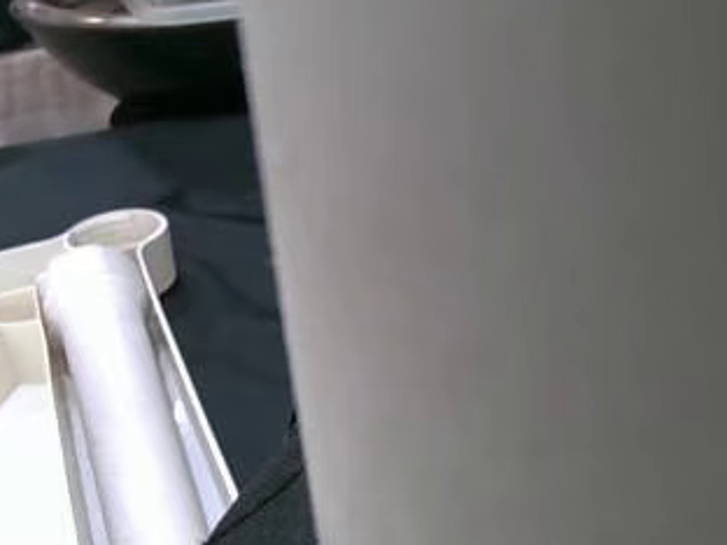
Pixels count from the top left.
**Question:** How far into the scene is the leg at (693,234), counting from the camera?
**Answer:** around 4.5 cm

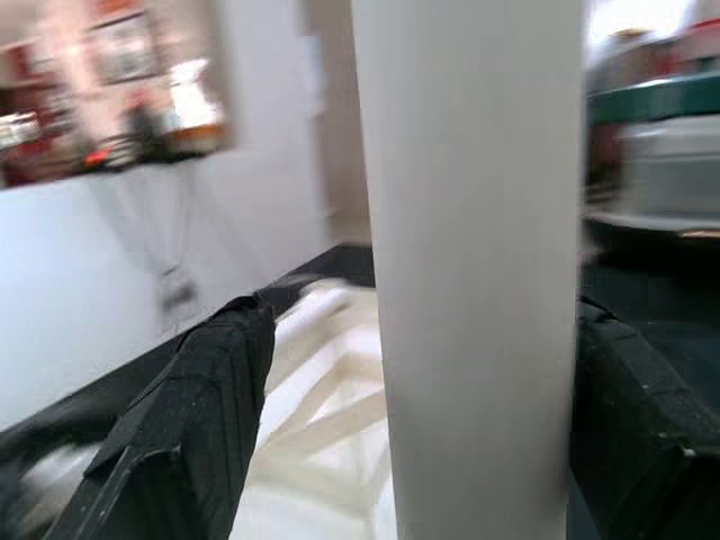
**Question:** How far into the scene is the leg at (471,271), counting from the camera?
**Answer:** around 6.6 cm

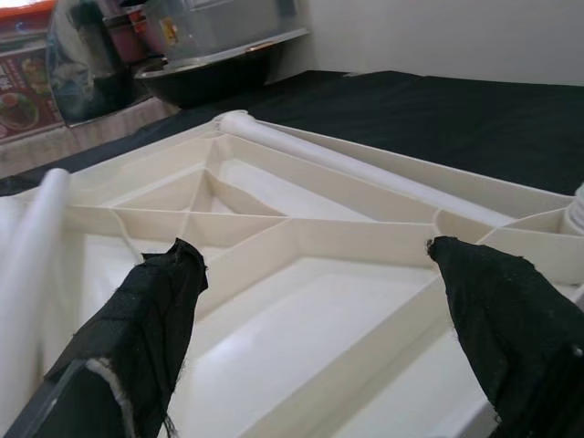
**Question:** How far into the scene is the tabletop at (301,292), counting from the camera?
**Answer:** around 23.0 cm

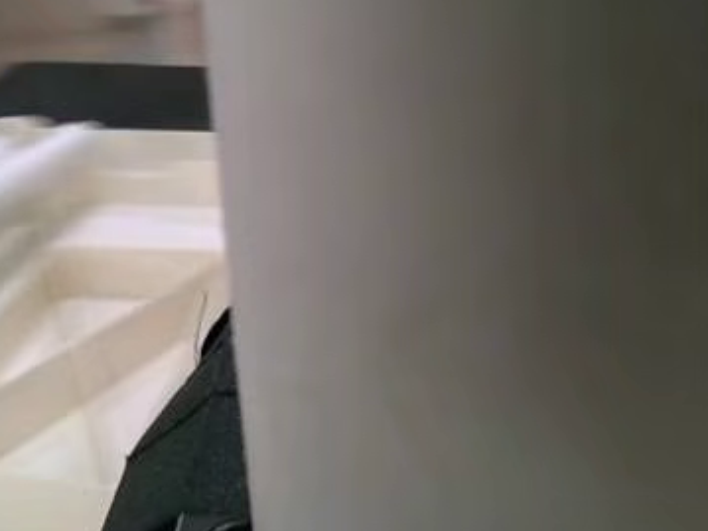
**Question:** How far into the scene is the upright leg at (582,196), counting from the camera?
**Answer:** around 4.5 cm

